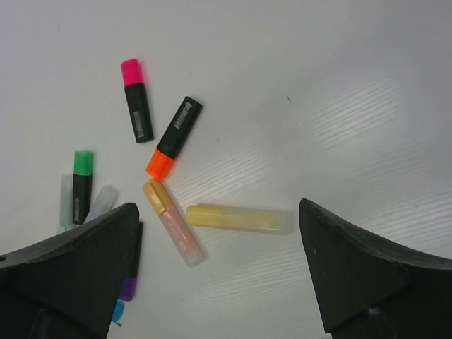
Measured against the pale pink pen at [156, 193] and the yellow highlighter at [205, 215], the gripper tips sit closer to the yellow highlighter.
Right now, the orange cap is two hundred three millimetres from the gripper tips.
